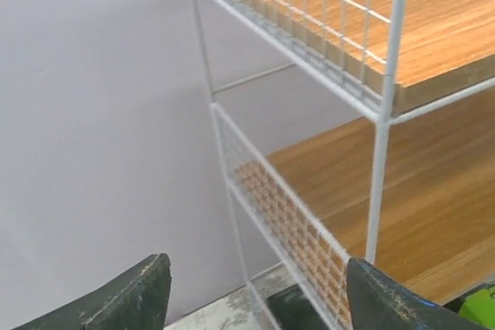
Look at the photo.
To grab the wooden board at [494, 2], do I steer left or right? Right
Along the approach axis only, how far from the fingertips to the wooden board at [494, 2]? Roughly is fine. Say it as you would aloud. Ten centimetres
